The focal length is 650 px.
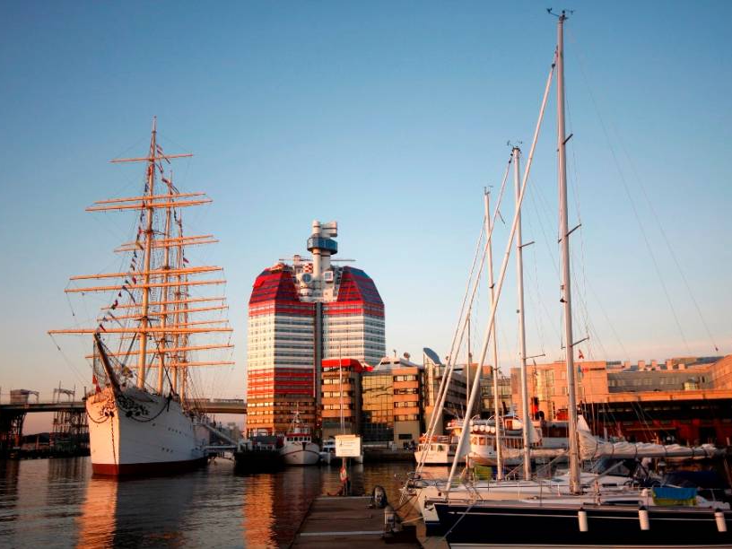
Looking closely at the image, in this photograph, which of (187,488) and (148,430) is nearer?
(187,488)

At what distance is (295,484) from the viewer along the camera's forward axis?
189ft

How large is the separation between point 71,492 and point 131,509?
1710 cm

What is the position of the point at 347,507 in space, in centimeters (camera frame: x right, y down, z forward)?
(-93, 1182, 3305)

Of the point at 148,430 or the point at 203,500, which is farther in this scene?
the point at 148,430

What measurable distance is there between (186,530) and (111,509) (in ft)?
38.4

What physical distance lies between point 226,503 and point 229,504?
0.69m

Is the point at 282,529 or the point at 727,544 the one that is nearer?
the point at 727,544

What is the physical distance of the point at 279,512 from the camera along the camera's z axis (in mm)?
37013

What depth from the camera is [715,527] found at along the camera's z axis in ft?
65.6

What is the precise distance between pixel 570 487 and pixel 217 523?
63.3ft

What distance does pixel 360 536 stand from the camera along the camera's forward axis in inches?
972

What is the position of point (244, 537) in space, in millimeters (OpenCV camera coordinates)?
(-5254, 11397, 28251)

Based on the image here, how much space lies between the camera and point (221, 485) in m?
59.0

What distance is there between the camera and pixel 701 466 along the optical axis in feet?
218

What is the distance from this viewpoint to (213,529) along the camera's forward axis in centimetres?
3120

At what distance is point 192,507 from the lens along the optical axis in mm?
41289

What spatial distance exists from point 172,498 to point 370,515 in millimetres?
22511

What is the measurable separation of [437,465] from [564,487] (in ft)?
167

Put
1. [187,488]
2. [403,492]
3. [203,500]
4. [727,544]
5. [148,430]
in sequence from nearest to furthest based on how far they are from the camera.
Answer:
[727,544]
[403,492]
[203,500]
[187,488]
[148,430]

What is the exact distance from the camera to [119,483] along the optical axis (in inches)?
2368

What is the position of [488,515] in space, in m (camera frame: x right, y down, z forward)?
(3.92, 7.70, 20.74)

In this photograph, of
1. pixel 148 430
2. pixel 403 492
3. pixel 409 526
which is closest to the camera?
pixel 409 526
